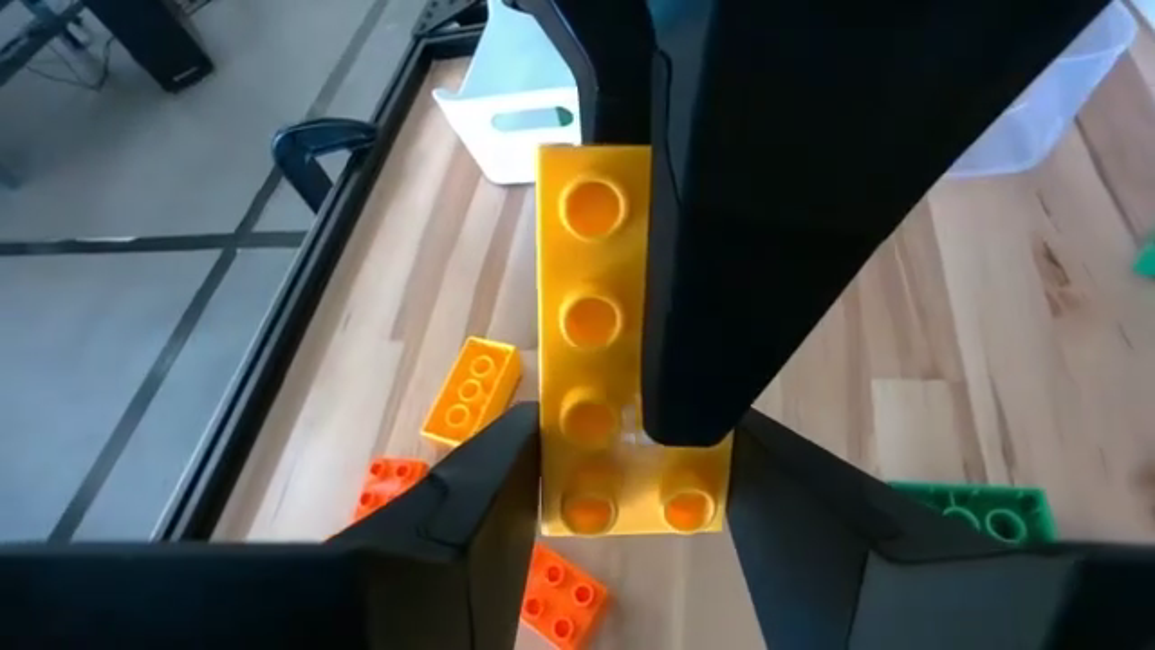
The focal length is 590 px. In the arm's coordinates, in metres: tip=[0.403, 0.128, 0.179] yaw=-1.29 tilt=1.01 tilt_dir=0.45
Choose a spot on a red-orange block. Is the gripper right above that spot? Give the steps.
Red-orange block: pixel (567, 596)
Going straight down, the gripper lands at: (635, 432)
Offset right in the picture ≈ -0.062 m
Offset up in the picture ≈ 0.009 m, ignoring height (the point only appears below the landing spot because of the viewpoint)
Picture right, in the arm's axes = (cos(yaw), sin(yaw)) = (cos(-1.29), sin(-1.29)) = (0.277, -0.961)
Picture up, in the arm's axes = (-sin(yaw), cos(yaw)) = (0.961, 0.277)
Move = offset right × picture right + offset up × picture up = -0.062 × (0.277, -0.961) + 0.009 × (0.961, 0.277) = (-0.009, 0.062) m
Goal = tip + move = (0.403, 0.128) + (-0.009, 0.062) = (0.394, 0.190) m
Distance to move = √((-0.009)² + 0.062²) = 0.063 m
Lined up (within 0.02 m)? 0.063 ≥ 0.02, so no
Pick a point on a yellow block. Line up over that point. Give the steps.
Yellow block: pixel (627, 486)
Going straight down, the gripper lands at: (635, 432)
Offset right in the picture ≈ -0.001 m
Offset up in the picture ≈ -0.012 m
Picture right, in the arm's axes = (cos(yaw), sin(yaw)) = (cos(-1.29), sin(-1.29)) = (0.277, -0.961)
Picture up, in the arm's axes = (-sin(yaw), cos(yaw)) = (0.961, 0.277)
Move = offset right × picture right + offset up × picture up = -0.001 × (0.277, -0.961) + (-0.012) × (0.961, 0.277) = (-0.012, -0.002) m
Goal = tip + move = (0.403, 0.128) + (-0.012, -0.002) = (0.391, 0.126) m
Distance to move = √((-0.012)² + (-0.002)²) = 0.012 m
Already lined up (within 0.02 m)? 0.012 < 0.02, so yes
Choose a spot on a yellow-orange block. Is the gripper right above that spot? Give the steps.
Yellow-orange block: pixel (479, 387)
Going straight down, the gripper lands at: (635, 432)
Offset right in the picture ≈ -0.113 m
Offset up in the picture ≈ 0.120 m
Picture right, in the arm's axes = (cos(yaw), sin(yaw)) = (cos(-1.29), sin(-1.29)) = (0.277, -0.961)
Picture up, in the arm's axes = (-sin(yaw), cos(yaw)) = (0.961, 0.277)
Move = offset right × picture right + offset up × picture up = -0.113 × (0.277, -0.961) + 0.120 × (0.961, 0.277) = (0.084, 0.142) m
Goal = tip + move = (0.403, 0.128) + (0.084, 0.142) = (0.487, 0.270) m
Distance to move = √(0.084² + 0.142²) = 0.165 m
Lined up (within 0.02 m)? 0.165 ≥ 0.02, so no
